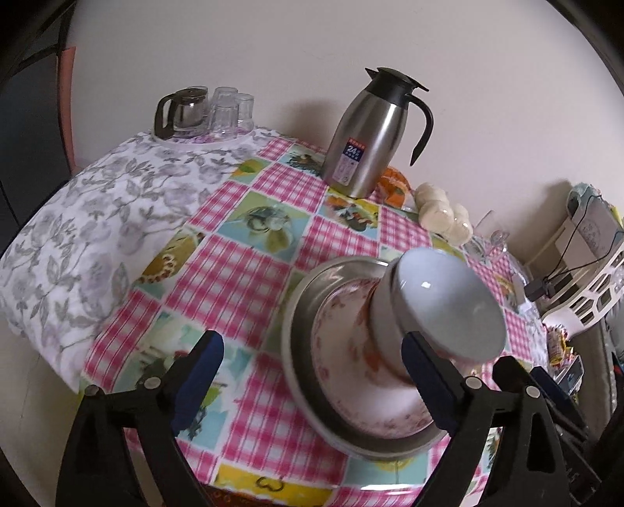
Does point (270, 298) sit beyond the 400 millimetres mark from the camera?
no
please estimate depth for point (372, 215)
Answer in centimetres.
Depth: 45.4 centimetres.
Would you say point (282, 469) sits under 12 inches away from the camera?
yes
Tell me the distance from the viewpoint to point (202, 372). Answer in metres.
About 0.085 metres.
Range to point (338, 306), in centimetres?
Roughly 25.1 centimetres from the viewpoint.
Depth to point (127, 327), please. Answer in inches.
That's 7.9 inches.
